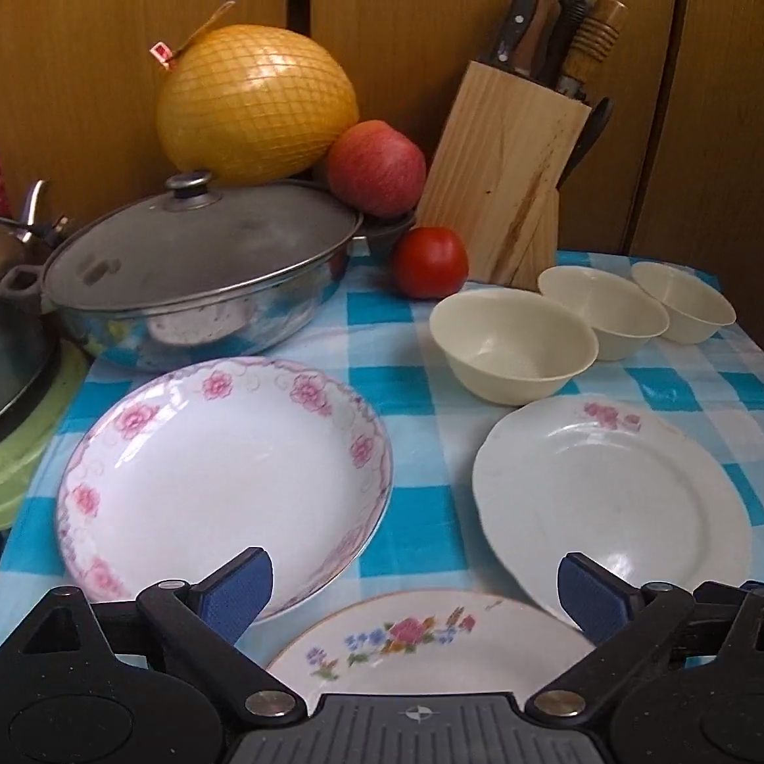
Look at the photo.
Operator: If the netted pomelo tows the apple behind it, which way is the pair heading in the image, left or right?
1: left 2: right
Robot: 1: left
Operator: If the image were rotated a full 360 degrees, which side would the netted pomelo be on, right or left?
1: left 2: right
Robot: 1: left
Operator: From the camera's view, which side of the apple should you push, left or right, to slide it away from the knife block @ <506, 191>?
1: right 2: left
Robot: 1: right
